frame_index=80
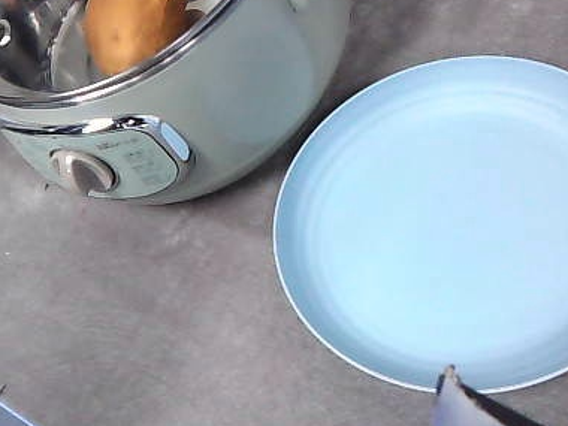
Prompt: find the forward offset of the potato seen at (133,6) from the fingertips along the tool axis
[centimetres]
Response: The approach depth from the fingertips to the potato seen at (133,6) is about 32.6 cm.

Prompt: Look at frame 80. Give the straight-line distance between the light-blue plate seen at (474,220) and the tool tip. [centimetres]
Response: Distance from the claw tips to the light-blue plate seen at (474,220) is estimated at 29.4 cm.

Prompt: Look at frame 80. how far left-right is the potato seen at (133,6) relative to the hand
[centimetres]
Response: The lateral move that lines the hand up with the potato seen at (133,6) is 4.1 cm to the left.

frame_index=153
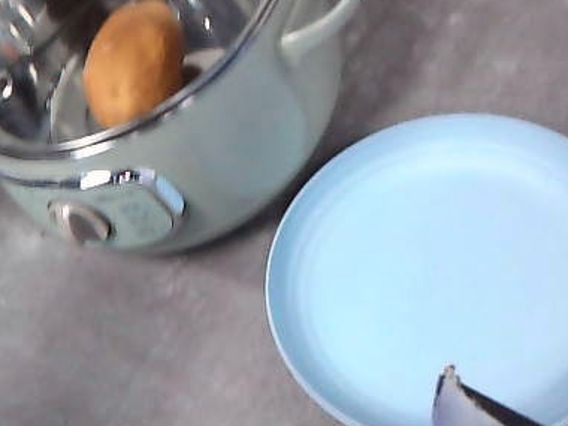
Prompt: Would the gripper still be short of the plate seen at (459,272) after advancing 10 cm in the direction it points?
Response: Yes.

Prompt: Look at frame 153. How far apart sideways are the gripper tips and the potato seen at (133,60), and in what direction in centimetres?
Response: The sideways correction needed to align the end effector with the potato seen at (133,60) is 4.2 cm to the left.

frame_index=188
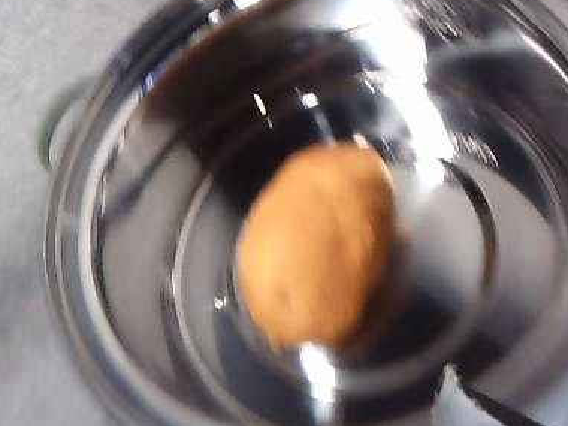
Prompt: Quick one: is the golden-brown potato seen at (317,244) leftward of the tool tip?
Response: No.

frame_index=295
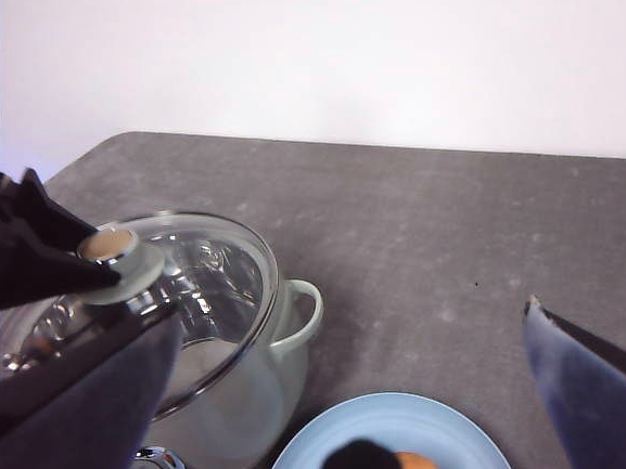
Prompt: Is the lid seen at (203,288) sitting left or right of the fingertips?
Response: For alignment with the lid seen at (203,288), the direction of travel is left.

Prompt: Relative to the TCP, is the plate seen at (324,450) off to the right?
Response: No.

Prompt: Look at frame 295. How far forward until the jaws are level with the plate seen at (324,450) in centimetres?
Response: The approach-axis offset between the TCP and the plate seen at (324,450) is 20.4 cm.

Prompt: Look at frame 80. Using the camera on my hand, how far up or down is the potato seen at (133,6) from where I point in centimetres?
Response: In the gripper's frame, the potato seen at (133,6) sits relative to its pointing line, up or down, at 6.9 cm up.

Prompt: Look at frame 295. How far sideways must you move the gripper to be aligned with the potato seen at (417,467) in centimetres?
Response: I need to move sideways to line up with the potato seen at (417,467), and the move is 4.6 cm to the right.

